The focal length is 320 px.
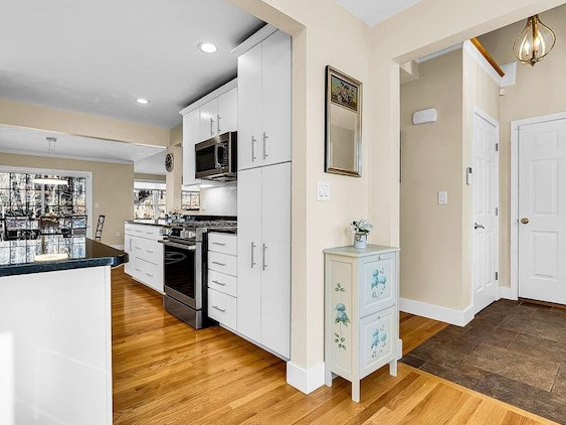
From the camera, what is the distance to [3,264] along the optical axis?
1045mm

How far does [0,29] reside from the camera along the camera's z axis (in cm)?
255

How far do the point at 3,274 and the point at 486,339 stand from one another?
309 cm

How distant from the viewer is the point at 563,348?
8.05 feet

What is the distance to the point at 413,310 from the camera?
3229 millimetres

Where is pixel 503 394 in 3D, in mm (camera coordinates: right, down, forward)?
(1254, 1033, 1842)

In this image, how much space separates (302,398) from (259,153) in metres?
1.57

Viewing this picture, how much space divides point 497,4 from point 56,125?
5.09 m

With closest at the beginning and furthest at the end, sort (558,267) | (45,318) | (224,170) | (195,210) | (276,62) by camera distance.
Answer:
(45,318) < (276,62) < (224,170) < (558,267) < (195,210)

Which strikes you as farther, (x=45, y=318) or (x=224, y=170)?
(x=224, y=170)

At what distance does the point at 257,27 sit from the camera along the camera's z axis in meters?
2.53

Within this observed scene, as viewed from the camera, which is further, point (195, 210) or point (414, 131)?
point (195, 210)

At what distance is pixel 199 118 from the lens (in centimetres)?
385

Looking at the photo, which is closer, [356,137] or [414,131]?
[356,137]

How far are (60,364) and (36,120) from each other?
4.38 metres

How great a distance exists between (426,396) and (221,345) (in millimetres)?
1473

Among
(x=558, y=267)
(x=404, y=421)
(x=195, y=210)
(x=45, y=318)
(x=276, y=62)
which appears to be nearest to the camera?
(x=45, y=318)

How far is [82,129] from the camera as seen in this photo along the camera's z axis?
4.69 metres

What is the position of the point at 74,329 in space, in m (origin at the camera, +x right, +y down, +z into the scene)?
(-0.78, 0.44, 1.22)

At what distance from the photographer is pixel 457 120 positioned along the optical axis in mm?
2947

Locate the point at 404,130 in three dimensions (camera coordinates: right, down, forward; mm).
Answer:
(1260, -849, 3358)

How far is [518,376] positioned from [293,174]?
75.0 inches

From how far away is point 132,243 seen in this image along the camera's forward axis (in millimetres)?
4721
